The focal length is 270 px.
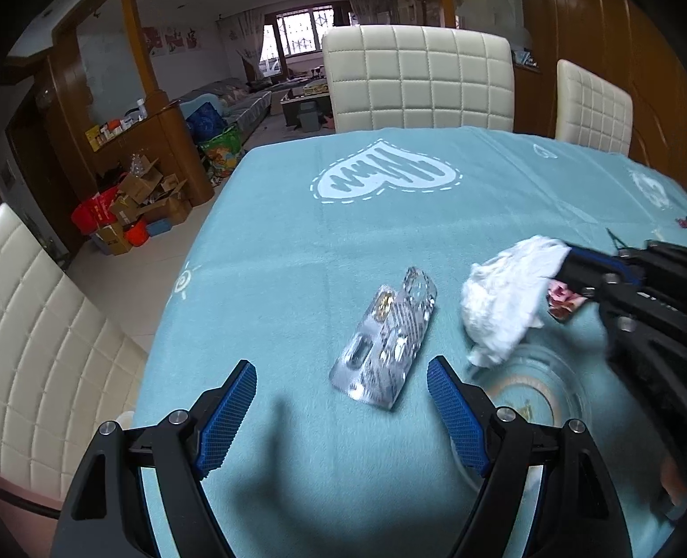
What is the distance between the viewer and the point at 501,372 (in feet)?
0.424

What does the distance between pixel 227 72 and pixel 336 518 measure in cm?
588.6

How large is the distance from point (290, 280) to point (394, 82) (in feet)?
1.509

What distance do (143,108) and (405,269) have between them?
7.296 feet

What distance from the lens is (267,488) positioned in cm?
10.4

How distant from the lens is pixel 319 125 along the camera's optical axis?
2.642m

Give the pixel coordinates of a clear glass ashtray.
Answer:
[532, 396]

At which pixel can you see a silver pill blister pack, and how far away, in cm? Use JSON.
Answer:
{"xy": [385, 338], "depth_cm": 12.5}

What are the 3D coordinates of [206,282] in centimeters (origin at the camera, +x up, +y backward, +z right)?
(-0.2, -20.7, -11.4)

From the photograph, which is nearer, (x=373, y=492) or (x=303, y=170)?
(x=373, y=492)

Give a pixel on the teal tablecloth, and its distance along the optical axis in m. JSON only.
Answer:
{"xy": [385, 236], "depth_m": 0.214}

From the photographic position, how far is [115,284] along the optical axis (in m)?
1.464

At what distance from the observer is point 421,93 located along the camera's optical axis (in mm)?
432

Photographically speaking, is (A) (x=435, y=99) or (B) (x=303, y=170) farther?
(A) (x=435, y=99)

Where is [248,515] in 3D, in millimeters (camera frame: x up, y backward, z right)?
(-120, -93, -49)

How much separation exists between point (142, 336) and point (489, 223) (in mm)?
1551

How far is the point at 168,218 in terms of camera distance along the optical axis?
68.47 inches

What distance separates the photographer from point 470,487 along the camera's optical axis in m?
0.092

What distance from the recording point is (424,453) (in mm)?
109

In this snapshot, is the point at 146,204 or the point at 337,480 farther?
the point at 146,204
